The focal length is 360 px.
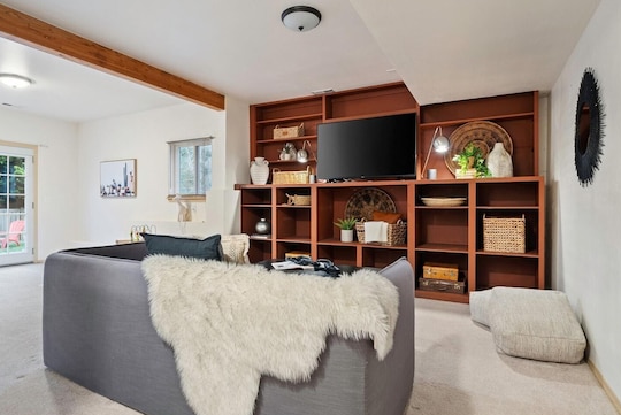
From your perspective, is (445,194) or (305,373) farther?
(445,194)

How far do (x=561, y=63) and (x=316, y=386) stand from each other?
306cm

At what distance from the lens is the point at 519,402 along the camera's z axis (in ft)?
5.91

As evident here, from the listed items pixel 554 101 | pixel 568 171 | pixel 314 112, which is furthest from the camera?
pixel 314 112

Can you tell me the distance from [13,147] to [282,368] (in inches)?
254

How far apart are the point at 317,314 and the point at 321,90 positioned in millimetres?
3681

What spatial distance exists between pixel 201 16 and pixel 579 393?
333 centimetres

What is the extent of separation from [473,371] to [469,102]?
290cm

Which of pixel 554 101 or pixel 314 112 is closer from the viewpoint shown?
pixel 554 101

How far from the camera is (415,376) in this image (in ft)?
6.78

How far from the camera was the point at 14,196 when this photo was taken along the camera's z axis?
5.59m

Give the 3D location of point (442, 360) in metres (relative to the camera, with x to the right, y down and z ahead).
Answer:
(0.84, 0.97, 2.28)

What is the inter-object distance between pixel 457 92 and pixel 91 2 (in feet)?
10.4

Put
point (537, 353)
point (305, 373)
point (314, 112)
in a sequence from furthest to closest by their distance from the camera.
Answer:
1. point (314, 112)
2. point (537, 353)
3. point (305, 373)

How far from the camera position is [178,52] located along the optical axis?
128 inches

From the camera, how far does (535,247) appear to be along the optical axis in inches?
145

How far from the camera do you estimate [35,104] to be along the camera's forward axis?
16.7 feet

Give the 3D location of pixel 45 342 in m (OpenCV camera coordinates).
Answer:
(-1.56, 0.79, 2.05)

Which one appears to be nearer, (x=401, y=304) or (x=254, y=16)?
(x=401, y=304)

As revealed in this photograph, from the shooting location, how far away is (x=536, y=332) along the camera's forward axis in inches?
89.1

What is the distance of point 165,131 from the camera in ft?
17.1

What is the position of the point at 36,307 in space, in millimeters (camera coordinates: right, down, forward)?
(-2595, 945, 3310)

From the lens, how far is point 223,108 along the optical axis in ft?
15.0
